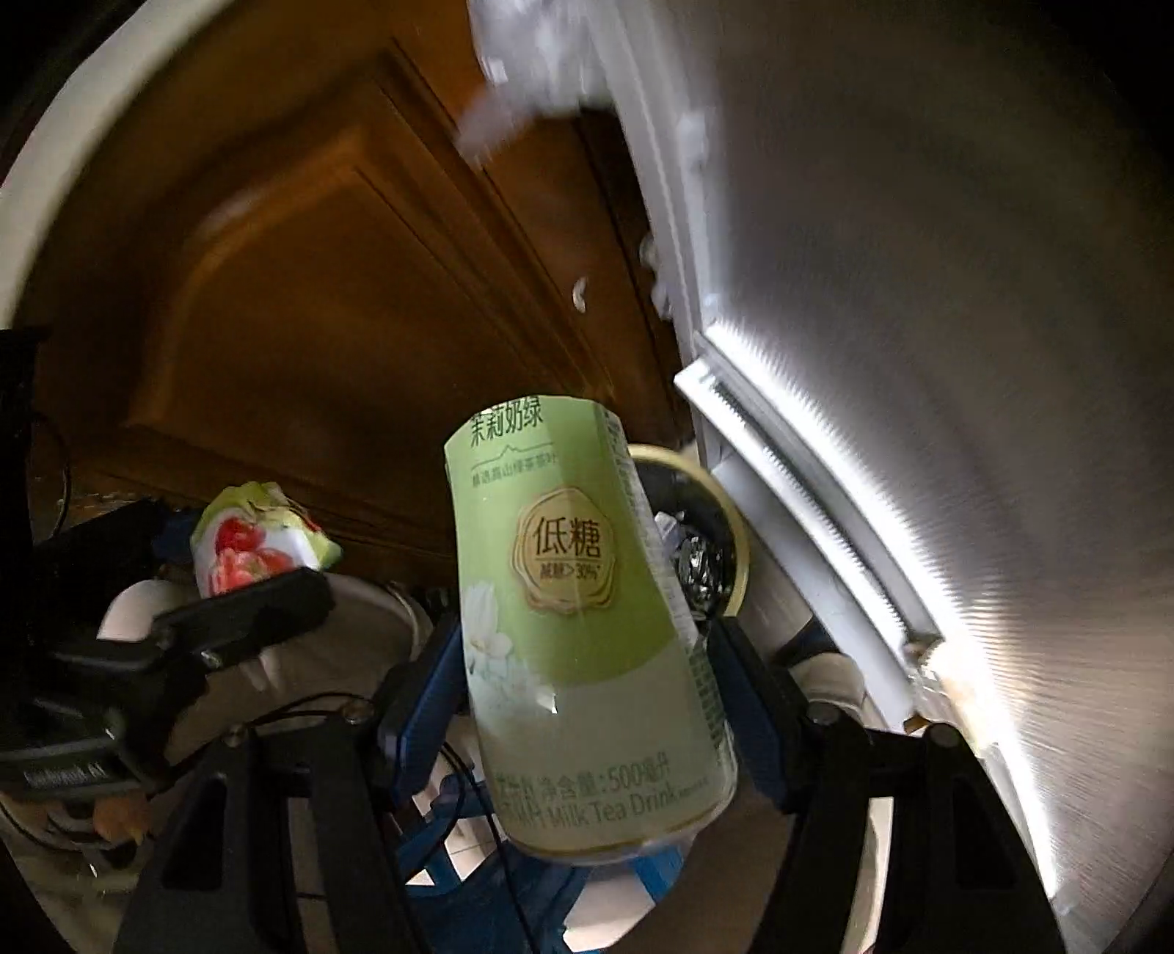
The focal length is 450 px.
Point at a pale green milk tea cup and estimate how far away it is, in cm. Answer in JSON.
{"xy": [580, 610], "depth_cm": 9.3}
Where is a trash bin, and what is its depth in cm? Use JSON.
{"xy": [734, 529], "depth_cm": 42.5}
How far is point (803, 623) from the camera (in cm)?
58.6
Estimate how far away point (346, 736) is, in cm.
6.5
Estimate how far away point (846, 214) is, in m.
0.110
